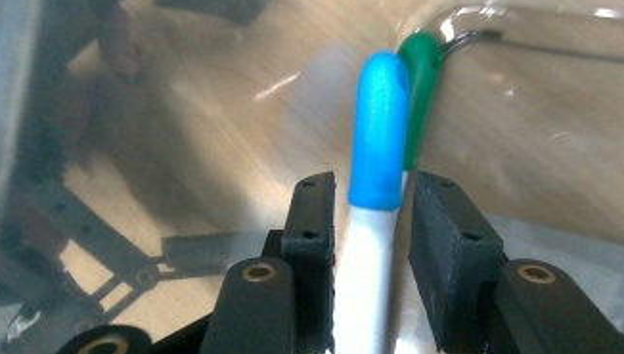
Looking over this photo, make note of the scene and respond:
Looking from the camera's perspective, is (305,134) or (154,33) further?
(154,33)

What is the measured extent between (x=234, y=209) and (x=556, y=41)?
141mm

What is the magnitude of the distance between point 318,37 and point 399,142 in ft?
0.234

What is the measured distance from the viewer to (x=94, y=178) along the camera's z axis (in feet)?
0.698

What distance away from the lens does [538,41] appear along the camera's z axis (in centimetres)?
14.2

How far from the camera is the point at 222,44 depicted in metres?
0.189

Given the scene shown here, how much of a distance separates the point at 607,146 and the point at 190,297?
17.8cm

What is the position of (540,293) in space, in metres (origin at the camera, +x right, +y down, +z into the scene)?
(0.035, 0.018, 0.061)

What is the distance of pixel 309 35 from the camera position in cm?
17.5

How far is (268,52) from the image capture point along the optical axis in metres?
0.181

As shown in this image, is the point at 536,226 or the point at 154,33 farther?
the point at 154,33

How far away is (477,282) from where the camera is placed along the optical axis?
7.3 centimetres

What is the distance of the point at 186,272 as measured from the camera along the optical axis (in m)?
0.194

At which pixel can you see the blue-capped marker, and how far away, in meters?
(378, 154), 0.124 meters

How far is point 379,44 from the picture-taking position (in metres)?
0.164

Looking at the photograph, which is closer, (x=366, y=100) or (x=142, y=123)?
(x=366, y=100)

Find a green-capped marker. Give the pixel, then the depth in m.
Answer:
(422,77), 0.137 m

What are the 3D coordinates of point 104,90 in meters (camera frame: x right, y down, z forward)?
(-0.101, -0.042, 0.210)

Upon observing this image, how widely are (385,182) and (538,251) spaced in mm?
66
